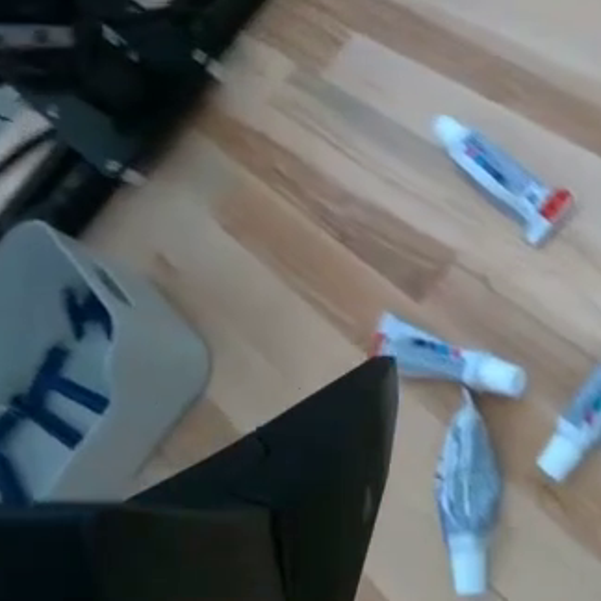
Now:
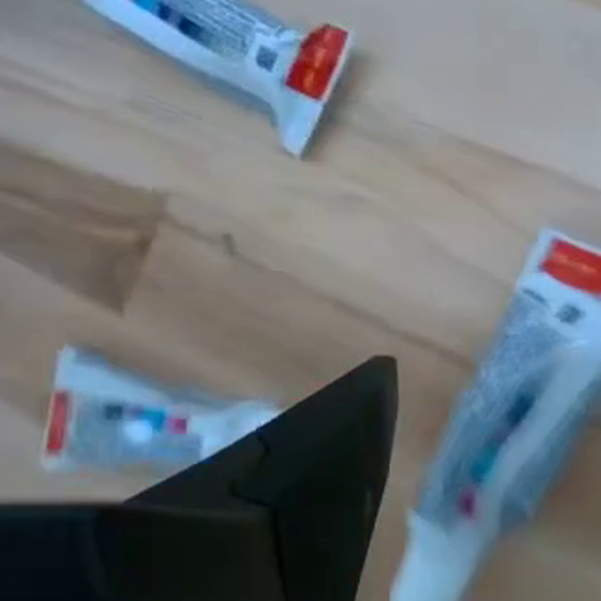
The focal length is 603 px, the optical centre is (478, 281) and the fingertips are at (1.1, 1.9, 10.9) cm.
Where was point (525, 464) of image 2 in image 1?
out of view
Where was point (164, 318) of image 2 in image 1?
[441, 310]
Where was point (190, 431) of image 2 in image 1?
[461, 356]
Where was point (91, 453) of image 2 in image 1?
[403, 359]
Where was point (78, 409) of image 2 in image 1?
[396, 339]
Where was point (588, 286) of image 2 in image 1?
out of view
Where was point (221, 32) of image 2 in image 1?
[513, 181]
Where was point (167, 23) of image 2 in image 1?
[487, 172]
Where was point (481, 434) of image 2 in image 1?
out of view
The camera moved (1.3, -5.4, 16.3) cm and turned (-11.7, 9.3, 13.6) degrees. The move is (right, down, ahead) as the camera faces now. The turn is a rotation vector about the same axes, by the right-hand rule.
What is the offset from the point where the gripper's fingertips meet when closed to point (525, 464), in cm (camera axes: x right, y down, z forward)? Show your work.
Same point in image 1: out of view, so can't triangulate
Depth by eye ≈ 13.5 cm
Right of the camera = (x − centre x) × depth ÷ focal length = (525 − 478) × 13.5 ÷ 603 = 1.1 cm
Down from the camera = (y − centre y) × depth ÷ focal length = (464 − 281) × 13.5 ÷ 603 = 4.1 cm
Offset = (right, down, depth) − fingertips = (1.1, 4.1, 13.5) − (1.1, 1.9, 10.9) = (0.0, 2.2, 2.6) cm
Would closing now pinch that exact spot? no
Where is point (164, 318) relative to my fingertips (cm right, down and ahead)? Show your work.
Same point in image 1: (441, 310)
Lens distortion: small
Corrected for the turn = (441, 310) rotated by (11.7, -9.3, -13.6) degrees = (334, 206)
Parallax in x = 334 − 164 = 170 px
Pixels from centre = 334 − 478 = -144 px
Depth = (focal length × move right − pixels from centre × move ahead) ÷ parallax = (603 × 1.3 − (-144) × 16.3) ÷ 170 = (783.9 − (-2347.2)) ÷ 170 = 3131.1 ÷ 170 = 18.4 cm
Right of the camera = (x − centre x) × depth ÷ focal length = (164 − 478) × 18.4 ÷ 603 = -9.6 cm
Down from the camera = (y − centre y) × depth ÷ focal length = (318 − 281) × 18.4 ÷ 603 = 1.1 cm
Offset = (right, down, depth) − fingertips = (-9.6, 1.1, 18.4) − (1.1, 1.9, 10.9) = (-10.7, -0.8, 7.5) cm
Would closing now pinch that exact spot? no
